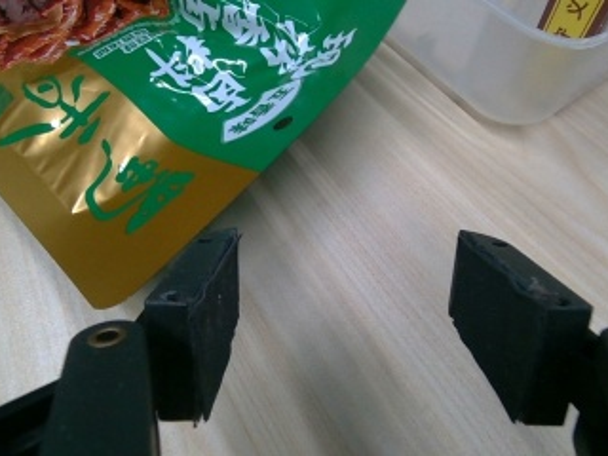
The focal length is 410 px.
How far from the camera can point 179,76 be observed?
16.8cm

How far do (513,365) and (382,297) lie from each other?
0.071 metres

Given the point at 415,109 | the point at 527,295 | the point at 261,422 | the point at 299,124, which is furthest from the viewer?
the point at 415,109

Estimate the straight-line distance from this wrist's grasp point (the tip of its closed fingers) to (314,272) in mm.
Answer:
37

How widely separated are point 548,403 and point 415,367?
6.4 centimetres

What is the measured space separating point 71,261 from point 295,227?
0.078 metres

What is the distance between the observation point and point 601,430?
0.201 ft

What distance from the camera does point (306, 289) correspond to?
0.476 ft

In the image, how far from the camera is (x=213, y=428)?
0.409 ft

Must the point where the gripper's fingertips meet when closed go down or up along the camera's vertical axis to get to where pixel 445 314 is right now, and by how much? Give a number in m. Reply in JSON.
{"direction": "down", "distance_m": 0.021}

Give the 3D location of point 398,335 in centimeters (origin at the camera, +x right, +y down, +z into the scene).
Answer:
(3.2, 3.6, 13.8)

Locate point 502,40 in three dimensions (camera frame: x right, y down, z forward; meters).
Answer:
(0.070, -0.066, 0.144)

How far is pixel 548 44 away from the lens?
0.435ft

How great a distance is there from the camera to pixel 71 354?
0.199 feet

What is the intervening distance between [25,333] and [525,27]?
0.194m

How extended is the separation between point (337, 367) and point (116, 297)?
75mm

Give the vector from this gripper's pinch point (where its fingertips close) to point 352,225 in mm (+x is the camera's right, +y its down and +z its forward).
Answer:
(9, -10, 45)

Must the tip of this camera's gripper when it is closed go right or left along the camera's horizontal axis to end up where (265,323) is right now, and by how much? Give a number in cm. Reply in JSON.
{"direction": "left", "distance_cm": 2.2}

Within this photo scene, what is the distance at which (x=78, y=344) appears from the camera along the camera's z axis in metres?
0.062

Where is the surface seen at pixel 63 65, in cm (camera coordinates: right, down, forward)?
(-9.9, -6.7, 16.8)

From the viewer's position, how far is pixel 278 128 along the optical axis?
15.2 centimetres

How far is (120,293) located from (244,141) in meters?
0.069

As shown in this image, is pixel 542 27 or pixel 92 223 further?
pixel 542 27

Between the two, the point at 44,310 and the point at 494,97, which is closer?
the point at 44,310

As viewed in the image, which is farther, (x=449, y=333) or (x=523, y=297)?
(x=449, y=333)

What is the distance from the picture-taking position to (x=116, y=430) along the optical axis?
0.048 m

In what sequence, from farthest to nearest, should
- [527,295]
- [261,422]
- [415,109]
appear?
[415,109], [261,422], [527,295]
